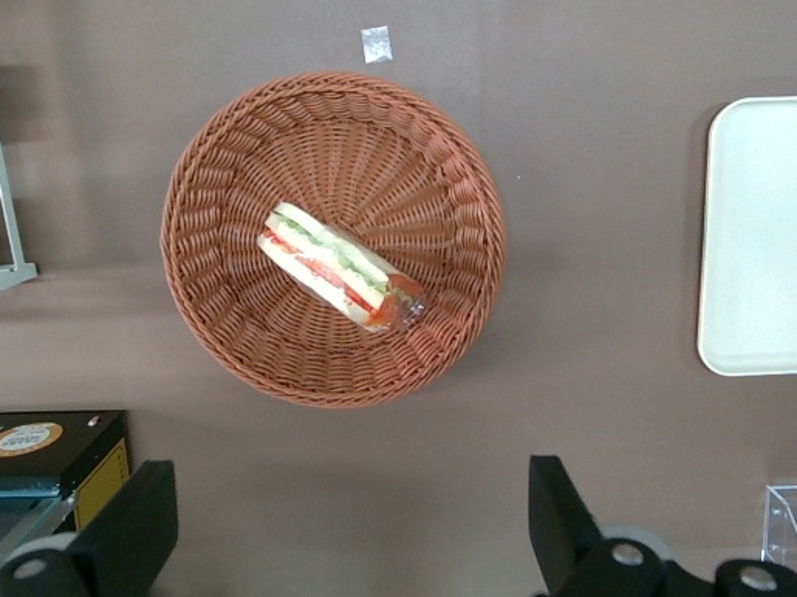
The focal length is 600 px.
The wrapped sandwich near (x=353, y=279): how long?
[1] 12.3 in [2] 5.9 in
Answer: [2] 5.9 in
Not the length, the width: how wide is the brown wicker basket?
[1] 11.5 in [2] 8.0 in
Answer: [1] 11.5 in
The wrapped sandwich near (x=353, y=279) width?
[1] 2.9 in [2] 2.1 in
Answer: [2] 2.1 in
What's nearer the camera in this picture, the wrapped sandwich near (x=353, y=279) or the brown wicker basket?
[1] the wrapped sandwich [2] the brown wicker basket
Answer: [1] the wrapped sandwich
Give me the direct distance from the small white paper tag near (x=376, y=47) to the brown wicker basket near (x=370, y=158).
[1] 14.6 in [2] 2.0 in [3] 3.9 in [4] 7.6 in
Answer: [3] 3.9 in
